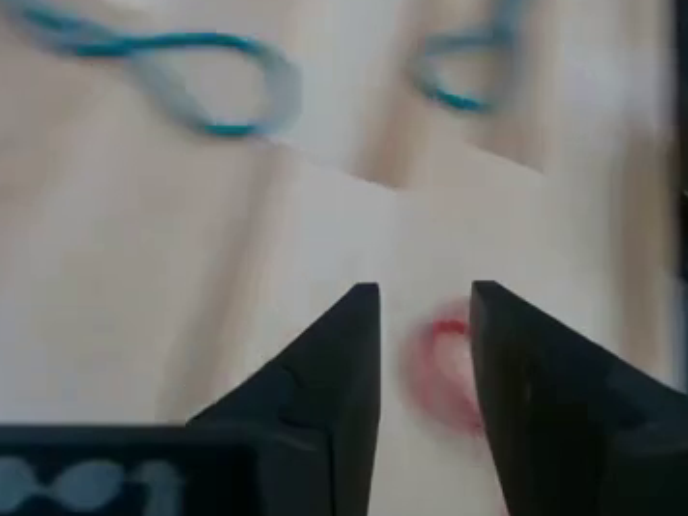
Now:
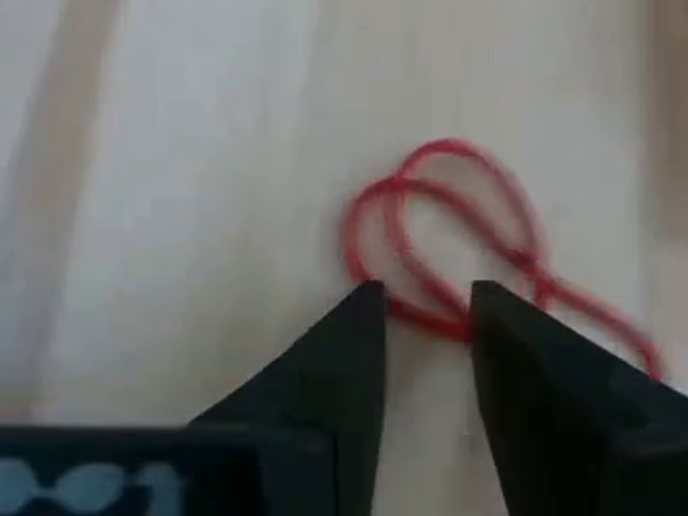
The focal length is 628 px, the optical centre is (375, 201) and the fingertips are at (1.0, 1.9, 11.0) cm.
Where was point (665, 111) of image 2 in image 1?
[628, 284]
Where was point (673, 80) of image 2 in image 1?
[635, 263]
